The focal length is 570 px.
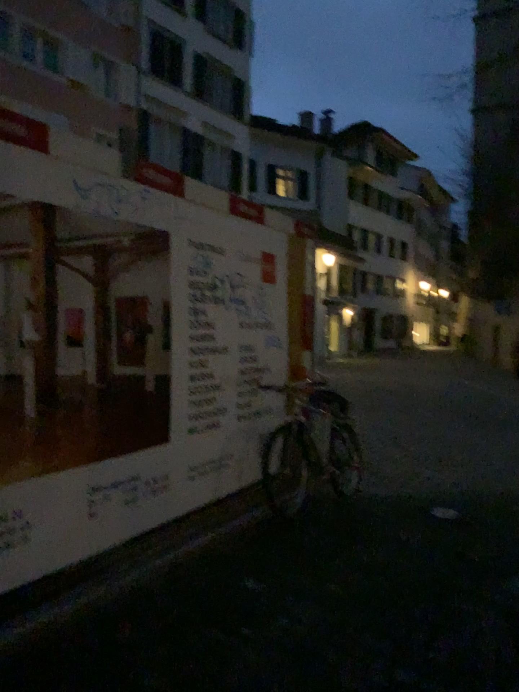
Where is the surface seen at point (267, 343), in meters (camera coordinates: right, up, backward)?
(0.07, -0.04, -4.48)

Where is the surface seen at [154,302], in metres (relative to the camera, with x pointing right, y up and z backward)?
(-0.61, 0.21, -3.35)

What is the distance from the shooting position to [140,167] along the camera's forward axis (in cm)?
337

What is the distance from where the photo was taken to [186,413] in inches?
145

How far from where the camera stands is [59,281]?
9.14 feet

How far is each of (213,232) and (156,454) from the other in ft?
4.96

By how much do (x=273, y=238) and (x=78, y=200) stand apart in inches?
75.2

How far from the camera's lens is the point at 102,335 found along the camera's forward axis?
3.01m

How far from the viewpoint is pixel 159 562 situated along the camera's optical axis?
10.4 feet

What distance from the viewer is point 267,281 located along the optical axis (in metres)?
4.45

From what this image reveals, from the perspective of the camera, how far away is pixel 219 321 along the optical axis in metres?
3.98

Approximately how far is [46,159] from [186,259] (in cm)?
115

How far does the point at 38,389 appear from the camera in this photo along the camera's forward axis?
2.66m

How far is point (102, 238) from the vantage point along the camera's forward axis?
3.06 metres

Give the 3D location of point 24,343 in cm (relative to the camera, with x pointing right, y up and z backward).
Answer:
(-105, -2, -257)

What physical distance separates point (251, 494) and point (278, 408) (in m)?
0.71
